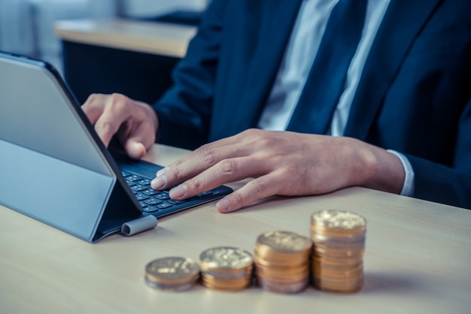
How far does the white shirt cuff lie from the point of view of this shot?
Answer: 778 mm
